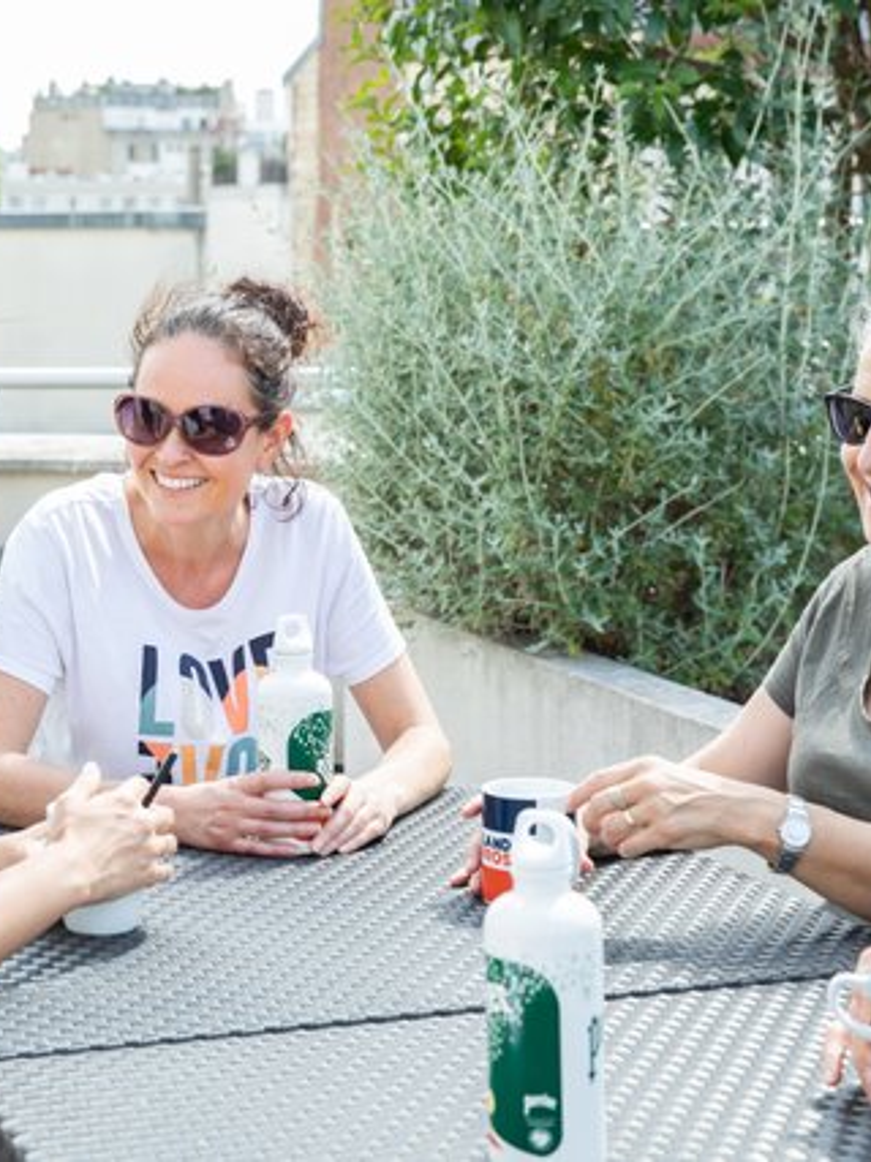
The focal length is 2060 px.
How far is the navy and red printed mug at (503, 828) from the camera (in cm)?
236.1
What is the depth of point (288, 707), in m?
2.615
